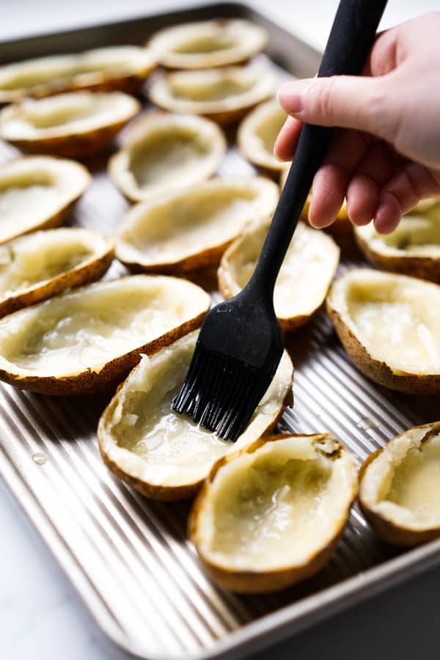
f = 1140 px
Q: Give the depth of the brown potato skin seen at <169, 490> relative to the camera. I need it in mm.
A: 477 mm
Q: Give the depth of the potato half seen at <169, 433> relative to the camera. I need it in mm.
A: 513 mm
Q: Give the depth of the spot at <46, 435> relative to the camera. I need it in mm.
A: 529 mm
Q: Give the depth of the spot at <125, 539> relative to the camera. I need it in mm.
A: 484 mm
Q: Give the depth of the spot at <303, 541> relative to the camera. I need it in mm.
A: 457 mm
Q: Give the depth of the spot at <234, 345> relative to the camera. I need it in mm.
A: 507 mm
